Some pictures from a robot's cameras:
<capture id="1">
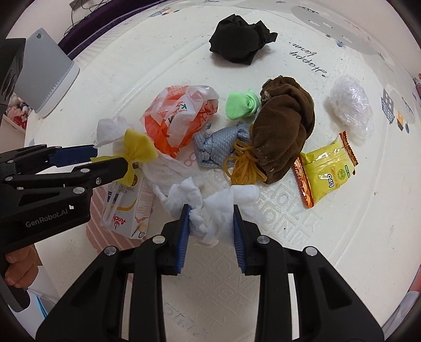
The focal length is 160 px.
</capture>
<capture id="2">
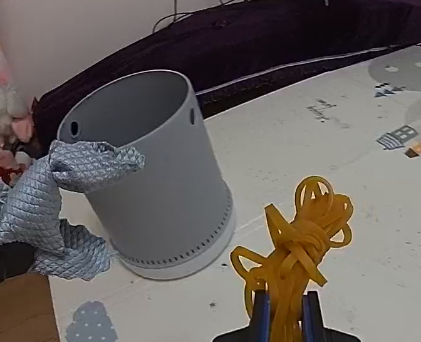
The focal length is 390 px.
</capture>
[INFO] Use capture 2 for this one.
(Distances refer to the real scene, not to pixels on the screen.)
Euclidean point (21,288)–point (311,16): 1453mm
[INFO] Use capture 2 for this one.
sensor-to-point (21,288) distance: 1394mm
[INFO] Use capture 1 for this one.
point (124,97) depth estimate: 244mm
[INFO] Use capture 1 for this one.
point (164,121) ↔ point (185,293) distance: 189mm
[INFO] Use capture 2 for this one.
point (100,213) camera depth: 598mm
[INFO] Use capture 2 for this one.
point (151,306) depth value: 627mm
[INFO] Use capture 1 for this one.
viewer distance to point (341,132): 144mm
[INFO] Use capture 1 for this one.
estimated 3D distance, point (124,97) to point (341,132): 341mm
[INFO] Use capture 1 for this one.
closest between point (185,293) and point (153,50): point (185,293)
